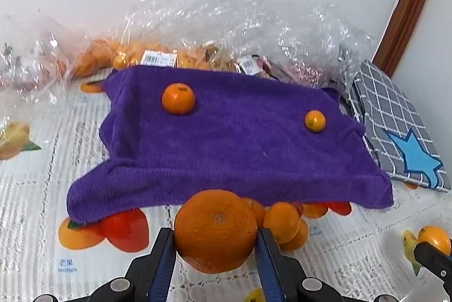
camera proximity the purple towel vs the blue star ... The purple towel
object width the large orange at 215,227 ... 37 mm
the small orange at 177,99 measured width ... 42 mm
